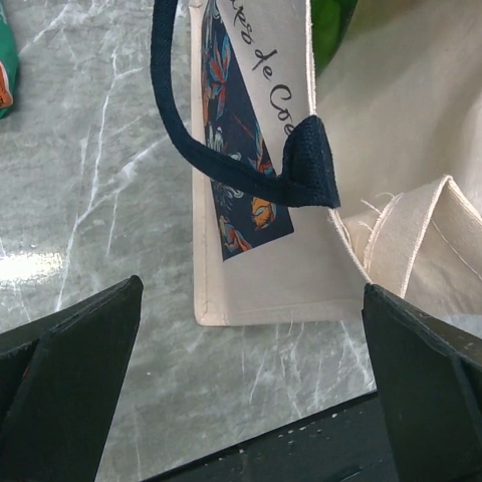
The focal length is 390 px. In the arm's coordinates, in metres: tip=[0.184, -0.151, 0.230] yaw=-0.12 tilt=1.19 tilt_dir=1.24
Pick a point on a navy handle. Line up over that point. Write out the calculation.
Navy handle: pixel (304, 183)
Spot straight below the gripper: (144, 319)
Offset right in the picture ≈ 0.019 m
Offset up in the picture ≈ 0.044 m
Picture right, in the arm's axes = (cos(yaw), sin(yaw)) = (cos(-0.12), sin(-0.12)) = (0.993, -0.120)
Picture up, in the arm's axes = (-sin(yaw), cos(yaw)) = (0.120, 0.993)
Move = offset right × picture right + offset up × picture up = 0.019 × (0.993, -0.120) + 0.044 × (0.120, 0.993) = (0.024, 0.041) m
Goal = tip + move = (0.184, -0.151) + (0.024, 0.041) = (0.208, -0.110) m
Distance to move = √(0.024² + 0.041²) = 0.048 m
Lined up before the move (within 0.02 m)? 0.048 ≥ 0.02, so no
